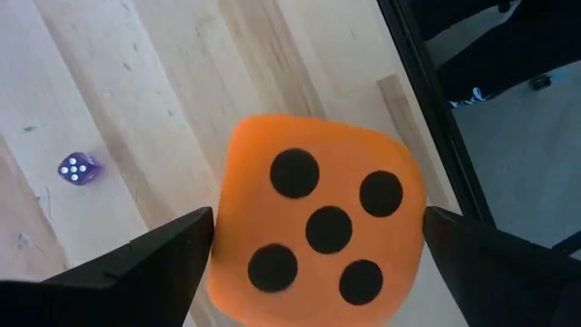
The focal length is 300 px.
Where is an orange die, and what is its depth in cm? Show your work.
Pixel: (320, 243)
Opposite edges: (217, 212), (422, 243)
Apparent size = sqrt((422 - 217)^2 + (243 - 212)^2) = 207 px
Actual size ≈ 7.3 cm
Distance from the camera = focal length * actual size / apparent size = 300 * 7.3 / 207 = 10.6 cm
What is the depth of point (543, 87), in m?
1.170
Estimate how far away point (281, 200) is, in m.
0.098
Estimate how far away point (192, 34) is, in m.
0.170
